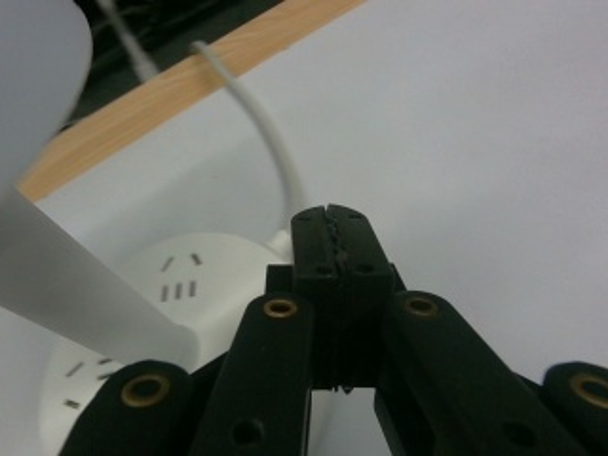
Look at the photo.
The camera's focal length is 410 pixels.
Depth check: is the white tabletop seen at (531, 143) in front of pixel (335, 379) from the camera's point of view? No.
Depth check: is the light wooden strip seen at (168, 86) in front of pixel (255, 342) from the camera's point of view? No.
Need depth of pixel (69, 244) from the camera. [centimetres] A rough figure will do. It's about 10 centimetres away.
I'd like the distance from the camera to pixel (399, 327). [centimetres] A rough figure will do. 7 centimetres, roughly.
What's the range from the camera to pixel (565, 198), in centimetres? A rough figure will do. Pixel (565, 198) sits about 19 centimetres away.
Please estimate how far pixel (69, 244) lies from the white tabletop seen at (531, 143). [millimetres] approx 213 millimetres
